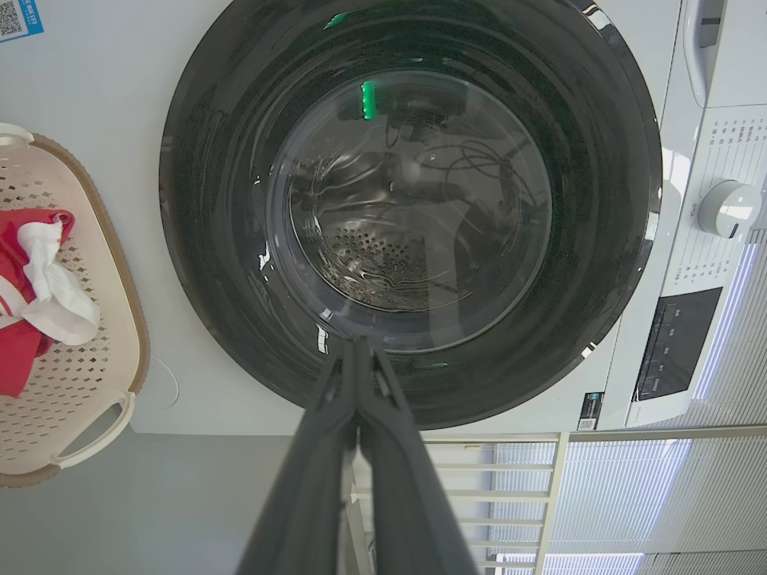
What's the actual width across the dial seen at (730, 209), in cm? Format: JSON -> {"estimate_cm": 5.0}
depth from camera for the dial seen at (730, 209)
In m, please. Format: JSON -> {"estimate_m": 0.346}
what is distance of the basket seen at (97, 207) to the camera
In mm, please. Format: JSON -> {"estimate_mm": 400}
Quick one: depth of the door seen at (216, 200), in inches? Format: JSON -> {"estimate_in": 14.4}
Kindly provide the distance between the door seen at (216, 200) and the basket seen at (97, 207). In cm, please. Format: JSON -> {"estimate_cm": 14.4}
